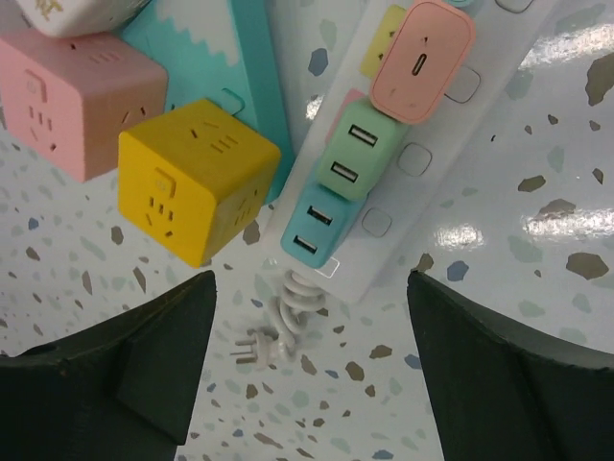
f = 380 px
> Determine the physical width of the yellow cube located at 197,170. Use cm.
8.5cm, roughly.
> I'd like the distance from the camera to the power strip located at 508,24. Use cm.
About 16.5cm from the camera.
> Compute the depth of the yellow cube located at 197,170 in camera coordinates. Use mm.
The camera is 174mm from the yellow cube located at 197,170.
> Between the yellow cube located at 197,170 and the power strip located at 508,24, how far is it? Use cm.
My estimate is 15.4cm.
